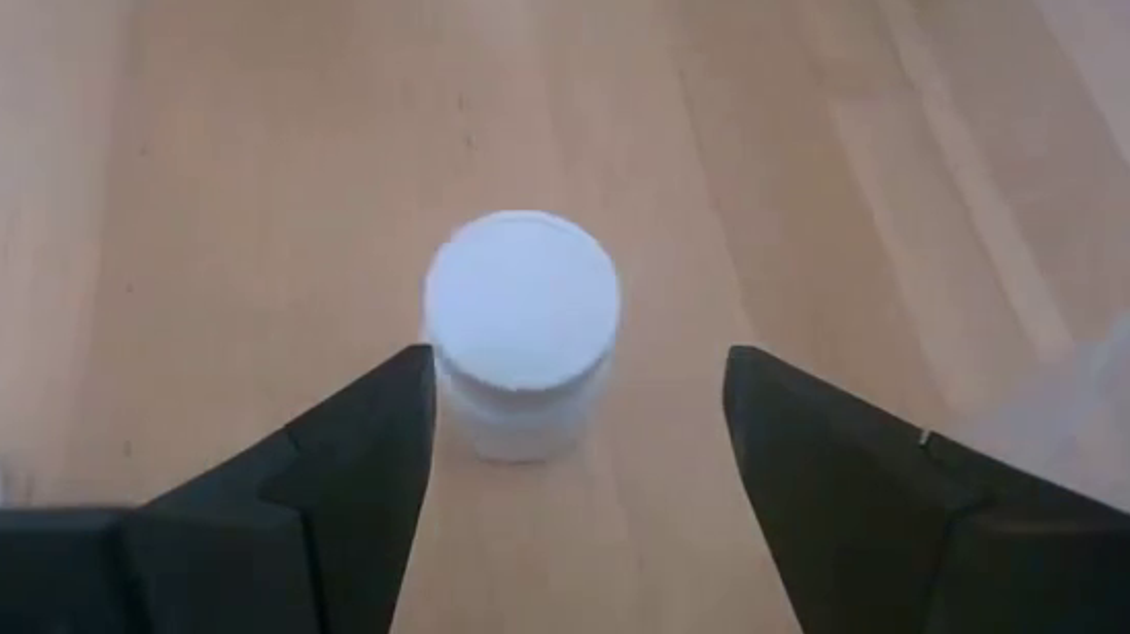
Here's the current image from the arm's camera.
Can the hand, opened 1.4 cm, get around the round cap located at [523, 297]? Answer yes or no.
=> no
